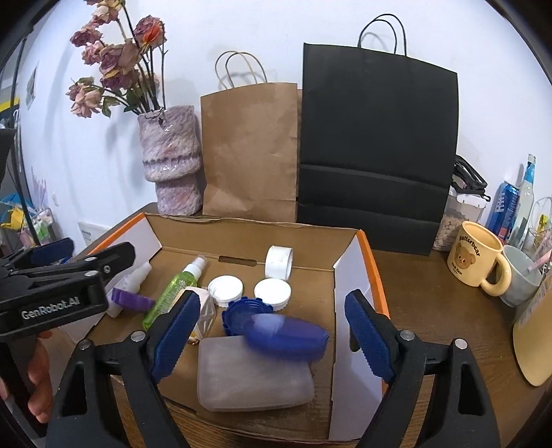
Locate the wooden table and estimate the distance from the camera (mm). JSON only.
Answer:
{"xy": [431, 304], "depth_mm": 214}

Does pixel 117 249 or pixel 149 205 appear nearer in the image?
pixel 117 249

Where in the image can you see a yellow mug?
[477, 258]

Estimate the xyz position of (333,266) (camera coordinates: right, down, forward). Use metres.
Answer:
(0.081, 0.044, 0.276)

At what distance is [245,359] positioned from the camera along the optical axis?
138mm

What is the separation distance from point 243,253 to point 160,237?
147 millimetres

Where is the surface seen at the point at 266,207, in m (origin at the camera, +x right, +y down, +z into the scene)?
(-0.012, -0.048, 0.386)

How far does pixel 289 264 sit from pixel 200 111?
0.386 metres

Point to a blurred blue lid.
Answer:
(290, 336)

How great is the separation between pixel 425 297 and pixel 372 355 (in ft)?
0.762

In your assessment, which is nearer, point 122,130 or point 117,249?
point 117,249

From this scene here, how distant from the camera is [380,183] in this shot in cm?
28.3

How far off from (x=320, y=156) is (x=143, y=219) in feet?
0.954

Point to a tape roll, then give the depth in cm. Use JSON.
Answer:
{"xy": [278, 261], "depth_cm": 24.1}

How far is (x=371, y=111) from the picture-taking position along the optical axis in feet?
0.786

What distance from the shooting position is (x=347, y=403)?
0.113 meters

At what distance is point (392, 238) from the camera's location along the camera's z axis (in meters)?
0.313

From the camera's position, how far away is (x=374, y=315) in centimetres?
8.2

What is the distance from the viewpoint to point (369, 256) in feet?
0.641

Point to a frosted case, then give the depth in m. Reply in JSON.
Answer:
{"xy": [251, 375], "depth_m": 0.129}

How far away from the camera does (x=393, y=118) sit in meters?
0.233

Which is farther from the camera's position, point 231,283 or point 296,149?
point 296,149
